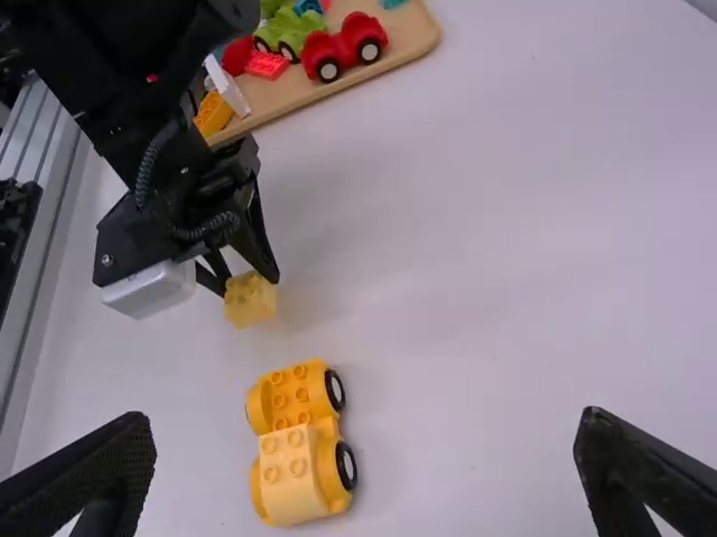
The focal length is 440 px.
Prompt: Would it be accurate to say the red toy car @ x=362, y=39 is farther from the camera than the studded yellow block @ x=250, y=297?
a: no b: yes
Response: b

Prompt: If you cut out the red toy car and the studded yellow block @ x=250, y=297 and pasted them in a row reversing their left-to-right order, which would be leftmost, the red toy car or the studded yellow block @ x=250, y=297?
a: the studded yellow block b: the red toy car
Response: b

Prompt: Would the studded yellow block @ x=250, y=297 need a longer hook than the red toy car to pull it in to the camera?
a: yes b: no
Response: b

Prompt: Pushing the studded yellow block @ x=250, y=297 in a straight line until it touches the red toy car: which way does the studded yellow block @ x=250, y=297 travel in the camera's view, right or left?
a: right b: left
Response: a

